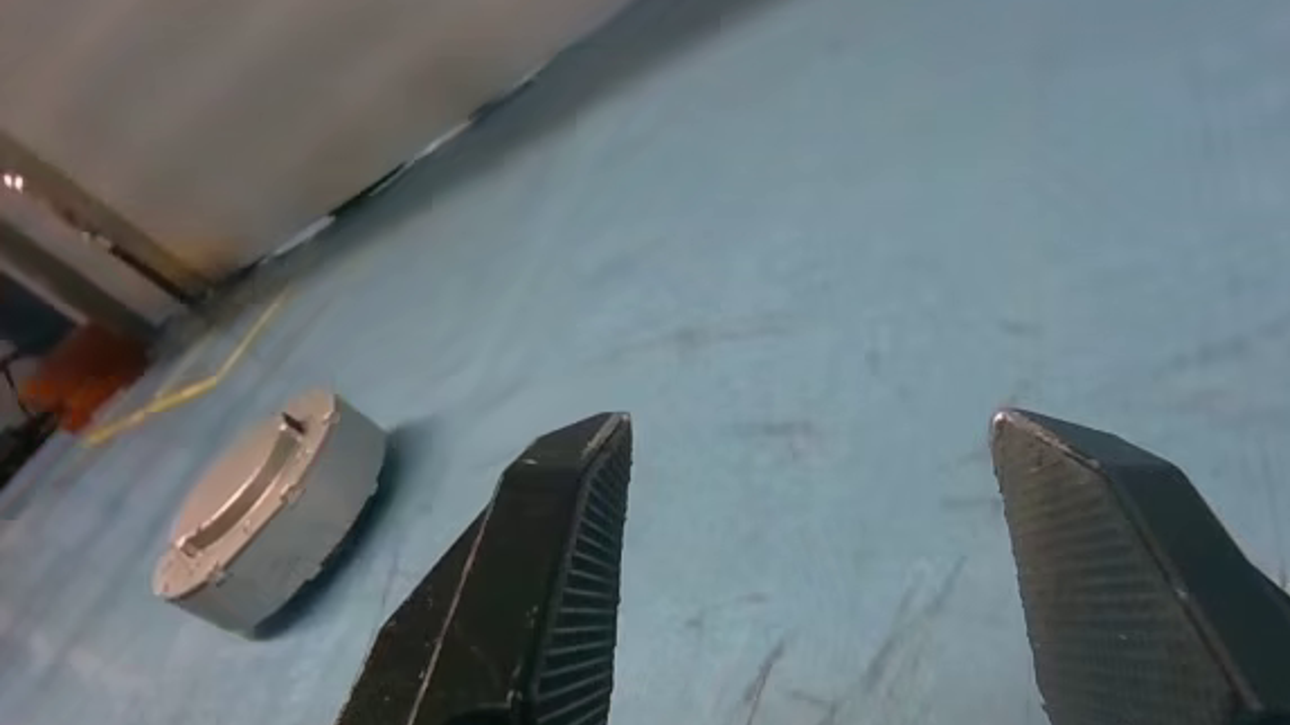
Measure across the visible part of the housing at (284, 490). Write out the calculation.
Actual span ≈ 9.0 cm
Opposite edges: (193, 614), (348, 404)
Span in the image = √((348 − 193)² + (614 − 404)²) = 261 px
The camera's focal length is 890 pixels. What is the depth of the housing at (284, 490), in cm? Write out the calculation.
Distance = focal length × actual span / span in the image = 890 × 9.0 / 261 = 30.7 cm
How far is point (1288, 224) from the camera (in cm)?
18.3
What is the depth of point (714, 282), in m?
0.31
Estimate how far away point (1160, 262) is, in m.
0.20
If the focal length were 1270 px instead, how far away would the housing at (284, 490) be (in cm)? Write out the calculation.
Distance = focal length × actual span / span in the image = 1270 × 9.0 / 261 = 43.8 cm
